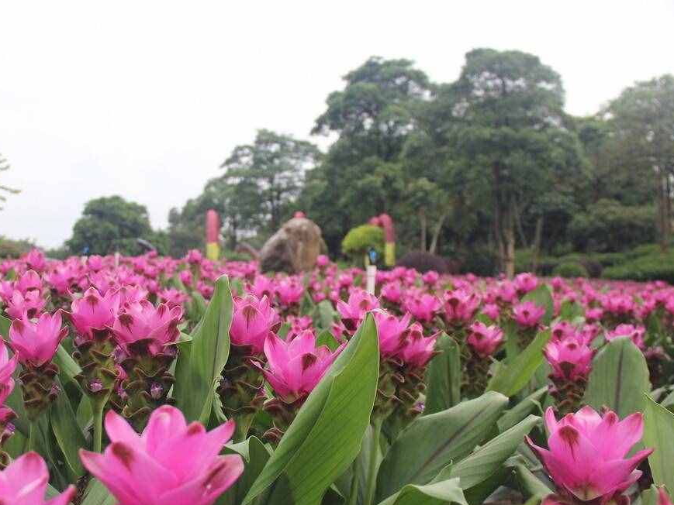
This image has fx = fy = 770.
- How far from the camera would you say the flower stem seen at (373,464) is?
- 59.4 cm
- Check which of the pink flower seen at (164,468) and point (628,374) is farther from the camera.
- Point (628,374)
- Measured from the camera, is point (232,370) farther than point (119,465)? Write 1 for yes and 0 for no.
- 1
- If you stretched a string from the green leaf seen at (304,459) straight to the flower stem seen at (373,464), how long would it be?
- 7.9 cm
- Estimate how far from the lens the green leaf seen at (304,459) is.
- 54.2 cm
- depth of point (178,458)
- 47.9 cm
